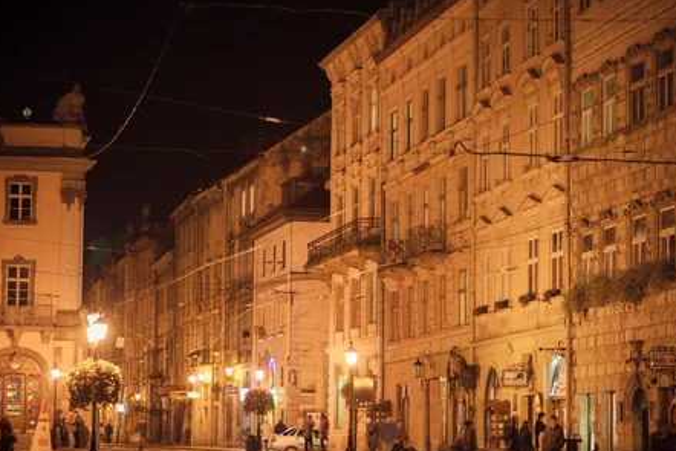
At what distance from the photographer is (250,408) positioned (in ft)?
242

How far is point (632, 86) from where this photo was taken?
39.2 metres

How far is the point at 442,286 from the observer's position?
177 feet

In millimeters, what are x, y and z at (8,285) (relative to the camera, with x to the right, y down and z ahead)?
(-14609, 2643, 75490)

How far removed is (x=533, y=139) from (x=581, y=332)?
6.30m

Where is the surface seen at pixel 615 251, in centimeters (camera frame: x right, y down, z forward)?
(651, 61, 4007)

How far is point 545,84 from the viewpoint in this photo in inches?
1758

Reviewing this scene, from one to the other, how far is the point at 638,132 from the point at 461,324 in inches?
575

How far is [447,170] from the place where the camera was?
174ft

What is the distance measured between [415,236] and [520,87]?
33.4ft

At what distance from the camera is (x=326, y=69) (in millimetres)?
68042

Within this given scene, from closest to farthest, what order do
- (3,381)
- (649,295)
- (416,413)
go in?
(649,295), (416,413), (3,381)

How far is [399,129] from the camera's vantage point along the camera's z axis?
192 ft

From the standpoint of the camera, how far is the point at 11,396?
244 feet

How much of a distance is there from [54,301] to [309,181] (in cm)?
1331

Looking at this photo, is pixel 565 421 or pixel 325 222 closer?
pixel 565 421

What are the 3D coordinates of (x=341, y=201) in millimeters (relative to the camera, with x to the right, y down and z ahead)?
(148, -946, 66026)

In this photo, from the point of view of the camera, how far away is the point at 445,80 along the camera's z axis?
54011 millimetres

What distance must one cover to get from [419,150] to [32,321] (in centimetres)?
2540

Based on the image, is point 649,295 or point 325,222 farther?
point 325,222

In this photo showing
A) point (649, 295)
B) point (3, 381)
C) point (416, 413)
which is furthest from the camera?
point (3, 381)

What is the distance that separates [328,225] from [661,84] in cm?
4156
